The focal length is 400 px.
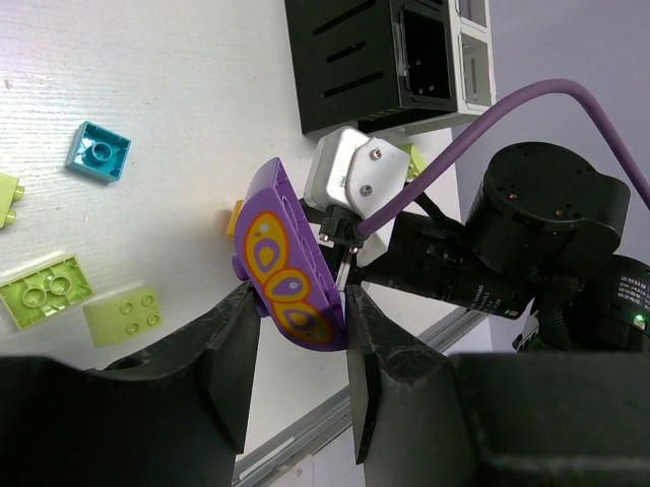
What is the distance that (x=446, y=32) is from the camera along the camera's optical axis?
40.1cm

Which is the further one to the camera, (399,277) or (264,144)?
(264,144)

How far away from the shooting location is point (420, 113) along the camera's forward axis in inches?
17.26

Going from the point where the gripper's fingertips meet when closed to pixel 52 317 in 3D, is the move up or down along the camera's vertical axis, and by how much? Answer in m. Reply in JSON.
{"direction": "down", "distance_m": 0.032}

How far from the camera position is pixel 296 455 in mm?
439

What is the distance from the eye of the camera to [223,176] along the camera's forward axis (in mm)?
373

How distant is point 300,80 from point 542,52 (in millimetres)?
427

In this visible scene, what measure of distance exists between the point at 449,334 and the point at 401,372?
0.664m

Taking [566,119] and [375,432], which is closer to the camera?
[375,432]

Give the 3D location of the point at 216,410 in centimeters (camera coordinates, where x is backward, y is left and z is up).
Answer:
(-8.5, 2.1, -3.5)

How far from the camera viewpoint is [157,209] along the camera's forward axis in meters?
0.330

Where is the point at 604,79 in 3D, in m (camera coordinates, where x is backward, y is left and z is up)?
(-0.566, -0.412, 0.241)

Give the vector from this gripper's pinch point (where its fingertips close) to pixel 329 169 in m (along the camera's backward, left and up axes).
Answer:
(-0.045, -0.011, 0.054)

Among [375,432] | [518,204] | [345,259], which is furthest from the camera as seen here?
[345,259]

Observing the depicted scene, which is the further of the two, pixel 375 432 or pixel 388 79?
pixel 388 79

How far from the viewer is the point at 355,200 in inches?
7.76

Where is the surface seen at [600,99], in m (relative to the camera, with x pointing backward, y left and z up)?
(-0.575, -0.414, 0.215)

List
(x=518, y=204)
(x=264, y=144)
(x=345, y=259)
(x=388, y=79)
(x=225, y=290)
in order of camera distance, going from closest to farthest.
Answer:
(x=518, y=204)
(x=345, y=259)
(x=388, y=79)
(x=225, y=290)
(x=264, y=144)

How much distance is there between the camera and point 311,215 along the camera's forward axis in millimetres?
209

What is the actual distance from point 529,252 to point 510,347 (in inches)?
24.98

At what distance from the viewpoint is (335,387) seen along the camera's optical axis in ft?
1.586

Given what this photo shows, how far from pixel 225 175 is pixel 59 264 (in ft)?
0.526

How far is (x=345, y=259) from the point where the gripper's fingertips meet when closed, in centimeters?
9.8

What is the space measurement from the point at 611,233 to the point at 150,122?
0.323 metres

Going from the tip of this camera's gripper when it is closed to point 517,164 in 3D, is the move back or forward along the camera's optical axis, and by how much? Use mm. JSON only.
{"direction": "forward", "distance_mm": 57}

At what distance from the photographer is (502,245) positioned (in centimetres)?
21.8

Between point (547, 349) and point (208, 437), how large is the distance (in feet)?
0.733
